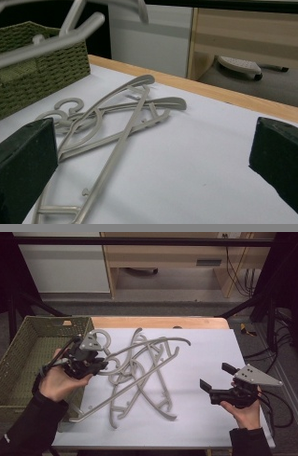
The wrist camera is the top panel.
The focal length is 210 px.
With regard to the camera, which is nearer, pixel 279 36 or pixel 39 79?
pixel 39 79

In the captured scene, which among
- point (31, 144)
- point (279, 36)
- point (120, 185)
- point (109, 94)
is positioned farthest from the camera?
point (279, 36)

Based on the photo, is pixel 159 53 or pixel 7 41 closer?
pixel 7 41

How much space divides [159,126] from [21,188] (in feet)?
1.090

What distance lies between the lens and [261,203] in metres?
0.267

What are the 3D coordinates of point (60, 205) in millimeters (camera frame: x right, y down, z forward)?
(-115, 121, 262)

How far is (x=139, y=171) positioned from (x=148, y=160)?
2.5cm

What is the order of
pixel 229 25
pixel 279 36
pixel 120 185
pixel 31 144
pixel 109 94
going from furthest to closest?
pixel 229 25, pixel 279 36, pixel 109 94, pixel 120 185, pixel 31 144

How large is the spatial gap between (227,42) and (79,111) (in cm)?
125.4

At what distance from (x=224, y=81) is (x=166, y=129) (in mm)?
1537

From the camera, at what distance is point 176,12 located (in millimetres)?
1434

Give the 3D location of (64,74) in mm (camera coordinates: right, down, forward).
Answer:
(-214, -95, 510)

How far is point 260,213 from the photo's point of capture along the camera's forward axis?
0.257 m

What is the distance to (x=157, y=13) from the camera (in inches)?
59.24

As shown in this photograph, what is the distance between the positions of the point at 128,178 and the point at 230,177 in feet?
0.472

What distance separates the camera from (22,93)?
1.422 feet

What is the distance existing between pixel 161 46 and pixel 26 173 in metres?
1.637

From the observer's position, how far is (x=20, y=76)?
1.381ft

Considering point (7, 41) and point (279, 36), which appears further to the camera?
point (279, 36)

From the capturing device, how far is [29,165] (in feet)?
0.226

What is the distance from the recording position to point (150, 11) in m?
1.521

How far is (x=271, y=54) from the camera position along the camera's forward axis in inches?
51.29

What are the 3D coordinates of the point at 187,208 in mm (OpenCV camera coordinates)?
(48, 119, 261)
